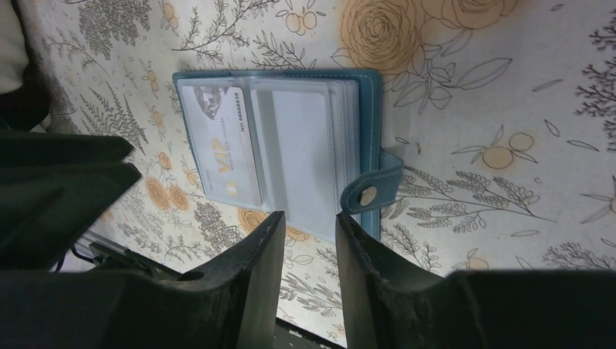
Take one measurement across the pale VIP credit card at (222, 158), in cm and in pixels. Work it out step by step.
Actual size ≈ 8.8 cm
Edge pixels: (210, 85), (231, 204)
Apparent size = √((231 - 210)² + (204 - 85)²) = 121 px
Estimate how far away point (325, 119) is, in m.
0.157
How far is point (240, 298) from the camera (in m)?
0.062
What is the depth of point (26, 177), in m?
0.146
